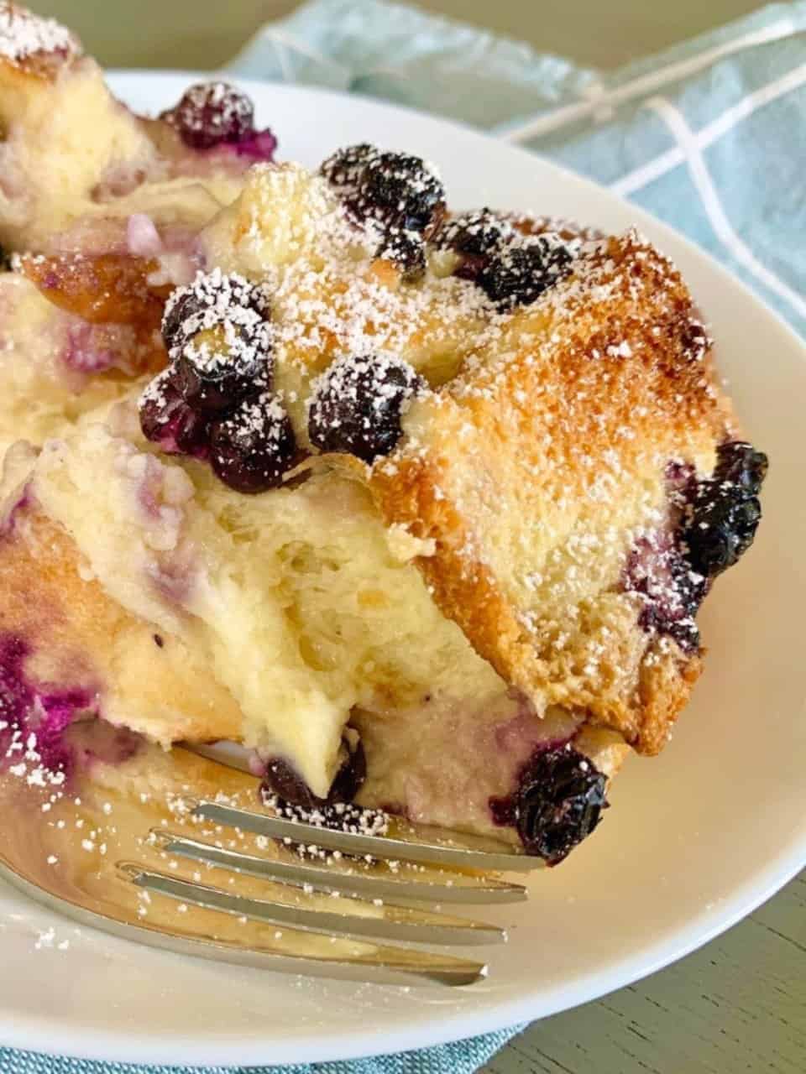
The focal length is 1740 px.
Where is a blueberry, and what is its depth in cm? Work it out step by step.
Position in the image: (724, 509)
Edge pixels: (701, 574), (747, 444)
Span in the image = sqrt((747 - 701)^2 + (574 - 444)^2) = 138 px
Actual span: about 1.7 cm
Depth = focal length * actual span / span in the image = 1740 * 1.7 / 138 = 21.4 cm
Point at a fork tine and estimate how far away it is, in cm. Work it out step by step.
Position in the image: (321, 920)
Edge pixels: (121, 871), (504, 939)
Span in the image = sqrt((504 - 121)^2 + (939 - 871)^2) = 389 px
Actual span: about 4.4 cm
Depth = focal length * actual span / span in the image = 1740 * 4.4 / 389 = 19.7 cm
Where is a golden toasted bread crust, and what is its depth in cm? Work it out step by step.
Position in the image: (567, 487)
Edge pixels: (541, 701), (598, 246)
Span in the image = sqrt((598 - 541)^2 + (701 - 246)^2) = 459 px
Actual span: about 5.5 cm
Depth = focal length * actual span / span in the image = 1740 * 5.5 / 459 = 20.8 cm
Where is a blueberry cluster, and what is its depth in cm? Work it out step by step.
Position in the image: (222, 383)
Edge pixels: (202, 274), (238, 491)
Span in the image = sqrt((238 - 202)^2 + (491 - 274)^2) = 220 px
Actual span: about 2.6 cm
Depth = focal length * actual span / span in the image = 1740 * 2.6 / 220 = 20.6 cm
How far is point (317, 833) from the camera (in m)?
0.21
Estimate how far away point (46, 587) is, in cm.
21.7
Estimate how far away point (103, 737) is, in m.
0.22
